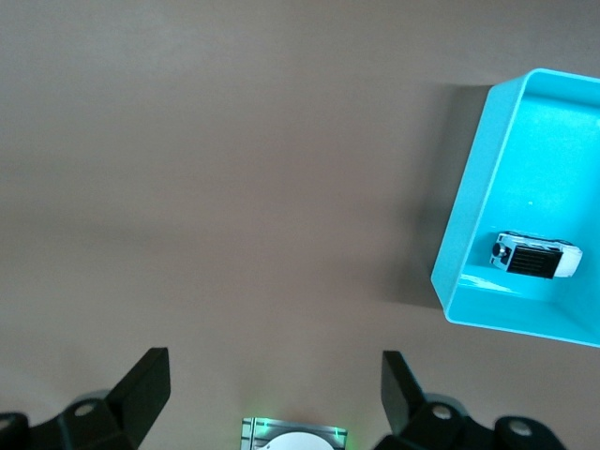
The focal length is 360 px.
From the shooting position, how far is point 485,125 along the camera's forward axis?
41.4 cm

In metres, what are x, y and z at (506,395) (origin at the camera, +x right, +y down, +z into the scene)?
(0.321, 0.265, 0.565)

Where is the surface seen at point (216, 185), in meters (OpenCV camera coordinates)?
(-0.112, -0.054, 0.471)

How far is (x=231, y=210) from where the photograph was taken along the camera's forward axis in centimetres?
48.1

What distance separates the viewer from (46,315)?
21.23 inches

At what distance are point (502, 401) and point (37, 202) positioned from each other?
74.7 centimetres

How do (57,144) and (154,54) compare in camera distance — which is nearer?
(154,54)

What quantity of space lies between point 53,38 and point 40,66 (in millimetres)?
37

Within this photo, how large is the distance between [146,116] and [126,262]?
20.4cm

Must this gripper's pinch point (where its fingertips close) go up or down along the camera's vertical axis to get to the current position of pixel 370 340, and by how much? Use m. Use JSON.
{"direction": "down", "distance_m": 0.111}

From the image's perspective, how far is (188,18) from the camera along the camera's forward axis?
1.350ft

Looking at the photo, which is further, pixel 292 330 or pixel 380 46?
pixel 292 330

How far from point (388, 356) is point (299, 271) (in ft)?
1.212

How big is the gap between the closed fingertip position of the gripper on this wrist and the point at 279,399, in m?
0.472

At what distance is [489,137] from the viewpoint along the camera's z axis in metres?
0.396

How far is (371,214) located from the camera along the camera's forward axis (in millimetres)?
478

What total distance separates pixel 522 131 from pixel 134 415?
0.489 meters

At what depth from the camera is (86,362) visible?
564 mm

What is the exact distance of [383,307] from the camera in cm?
52.1

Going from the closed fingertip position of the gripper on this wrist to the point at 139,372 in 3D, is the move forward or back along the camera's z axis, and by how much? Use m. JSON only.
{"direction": "back", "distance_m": 0.037}

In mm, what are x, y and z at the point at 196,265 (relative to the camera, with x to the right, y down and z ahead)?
(-149, 55, 508)

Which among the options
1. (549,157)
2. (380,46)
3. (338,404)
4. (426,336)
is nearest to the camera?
(380,46)

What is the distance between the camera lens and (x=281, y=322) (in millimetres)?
534

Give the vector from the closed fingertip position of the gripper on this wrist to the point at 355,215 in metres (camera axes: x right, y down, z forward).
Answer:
(0.081, -0.075, 0.315)

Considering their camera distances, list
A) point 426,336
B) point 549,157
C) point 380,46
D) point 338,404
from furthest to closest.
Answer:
point 338,404
point 426,336
point 549,157
point 380,46

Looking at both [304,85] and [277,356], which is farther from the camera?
[277,356]

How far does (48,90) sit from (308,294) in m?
0.422
